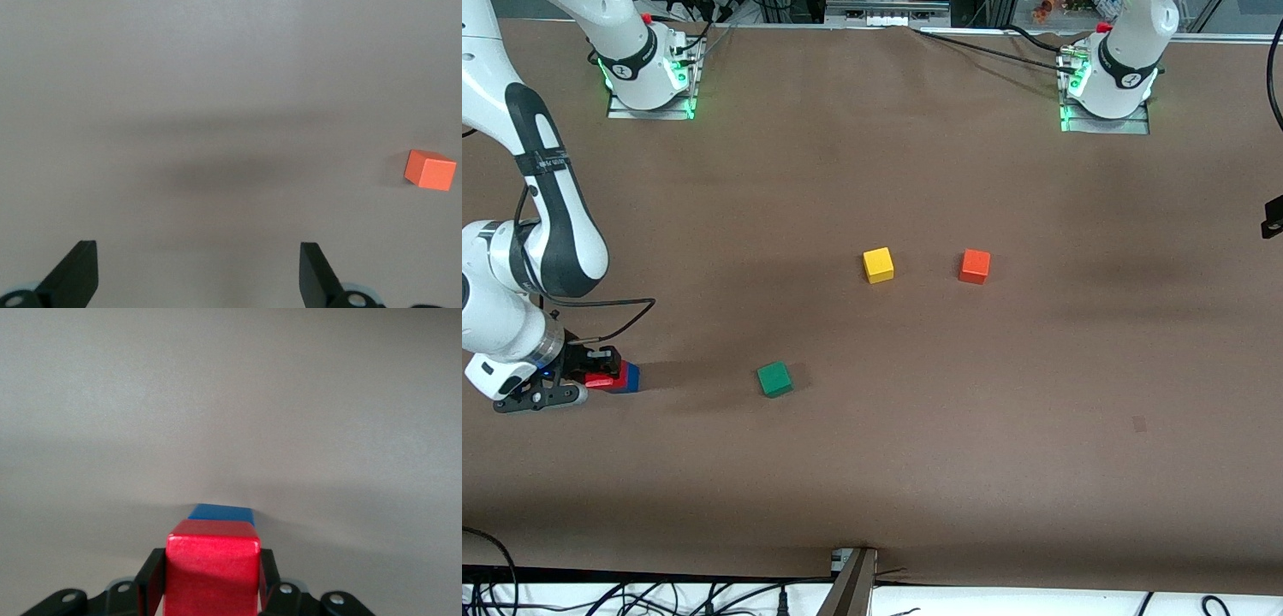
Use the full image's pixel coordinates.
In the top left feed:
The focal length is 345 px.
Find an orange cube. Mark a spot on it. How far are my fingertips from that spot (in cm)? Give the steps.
Where the fingertips would meet: at (200, 248), depth ≈ 16.4 cm
Orange cube: at (430, 170), depth ≈ 53.4 cm
Ahead = object depth - fingertip depth = 53.4 - 16.4 = 37.0 cm
Right of the fingertips ≈ 33.7 cm
Down from the fingertips ≈ 1.9 cm
Total distance = sqrt(ahead^2 + right^2 + down^2) = sqrt(37.0^2 + 33.7^2 + 1.9^2) = 50.1 cm
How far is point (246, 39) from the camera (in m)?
0.54
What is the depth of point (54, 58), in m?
0.55
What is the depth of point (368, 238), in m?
0.61
